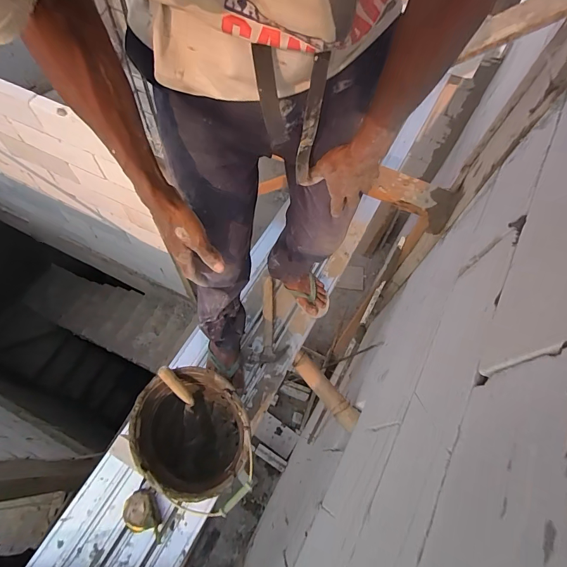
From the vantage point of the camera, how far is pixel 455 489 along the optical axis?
1.151ft

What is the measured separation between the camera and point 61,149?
1984 mm

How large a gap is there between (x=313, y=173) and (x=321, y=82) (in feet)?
0.565

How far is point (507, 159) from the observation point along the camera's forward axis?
32.53 inches

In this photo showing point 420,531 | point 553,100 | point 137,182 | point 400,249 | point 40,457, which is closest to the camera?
point 420,531

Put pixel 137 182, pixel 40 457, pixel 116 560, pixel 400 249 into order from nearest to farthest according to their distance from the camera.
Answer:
pixel 137 182 → pixel 116 560 → pixel 400 249 → pixel 40 457

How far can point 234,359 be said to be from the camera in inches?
41.74

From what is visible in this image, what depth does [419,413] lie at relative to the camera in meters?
0.553

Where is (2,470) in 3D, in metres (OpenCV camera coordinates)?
(-1.503, 0.999, 1.860)

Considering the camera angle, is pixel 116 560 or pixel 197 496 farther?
pixel 116 560

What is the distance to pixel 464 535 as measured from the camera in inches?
11.99

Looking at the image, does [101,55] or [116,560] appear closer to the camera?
[101,55]

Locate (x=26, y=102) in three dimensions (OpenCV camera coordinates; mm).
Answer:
(-1349, -946, 1805)

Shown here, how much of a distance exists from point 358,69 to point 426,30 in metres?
0.130

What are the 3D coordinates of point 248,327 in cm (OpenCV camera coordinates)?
(-11.6, 14.2, 115.7)

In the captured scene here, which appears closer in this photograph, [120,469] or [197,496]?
[197,496]

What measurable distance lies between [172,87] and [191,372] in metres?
0.662

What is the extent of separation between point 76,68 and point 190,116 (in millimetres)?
158

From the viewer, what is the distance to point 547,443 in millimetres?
267

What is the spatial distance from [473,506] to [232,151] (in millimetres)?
519

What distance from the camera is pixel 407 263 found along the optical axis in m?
1.391

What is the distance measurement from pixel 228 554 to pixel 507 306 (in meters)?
2.682

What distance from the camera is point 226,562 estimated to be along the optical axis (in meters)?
2.320
